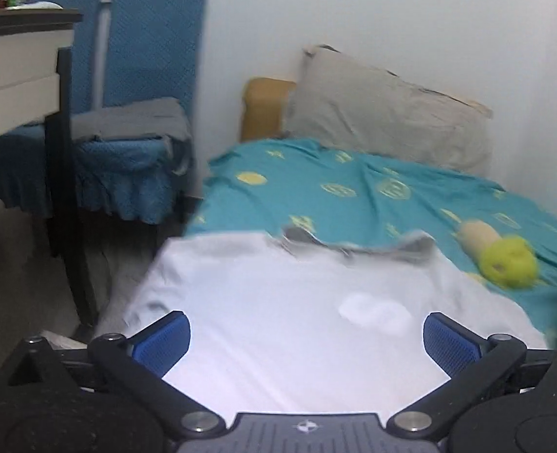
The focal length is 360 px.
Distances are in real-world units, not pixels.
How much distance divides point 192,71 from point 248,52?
219 mm

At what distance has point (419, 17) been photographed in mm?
1117

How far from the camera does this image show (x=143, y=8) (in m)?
1.125

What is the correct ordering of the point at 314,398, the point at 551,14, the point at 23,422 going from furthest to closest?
the point at 551,14 > the point at 314,398 > the point at 23,422

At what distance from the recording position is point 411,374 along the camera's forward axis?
381mm

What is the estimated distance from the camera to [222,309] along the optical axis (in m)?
0.446

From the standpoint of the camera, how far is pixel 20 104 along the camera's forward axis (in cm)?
50.6

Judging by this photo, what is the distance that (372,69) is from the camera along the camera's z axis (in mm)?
1147

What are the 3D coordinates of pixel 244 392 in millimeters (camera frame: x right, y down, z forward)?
(-36, 167, 340)

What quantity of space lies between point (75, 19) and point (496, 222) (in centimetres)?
112.0

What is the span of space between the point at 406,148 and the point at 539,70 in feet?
2.594

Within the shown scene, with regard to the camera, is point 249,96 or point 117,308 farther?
point 249,96

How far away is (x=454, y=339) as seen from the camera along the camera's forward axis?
0.107 meters

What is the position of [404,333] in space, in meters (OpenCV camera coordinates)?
(0.162, 0.139, 0.437)

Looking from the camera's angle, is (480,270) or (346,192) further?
(346,192)

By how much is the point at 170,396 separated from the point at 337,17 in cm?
136.3

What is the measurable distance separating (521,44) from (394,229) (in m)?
1.111

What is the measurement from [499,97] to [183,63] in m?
1.250

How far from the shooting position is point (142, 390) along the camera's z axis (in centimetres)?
7.1

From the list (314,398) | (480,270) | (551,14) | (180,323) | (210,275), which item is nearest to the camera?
(180,323)

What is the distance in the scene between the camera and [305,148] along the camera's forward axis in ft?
3.559

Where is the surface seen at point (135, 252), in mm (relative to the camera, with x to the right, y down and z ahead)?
(-525, 95, 1263)
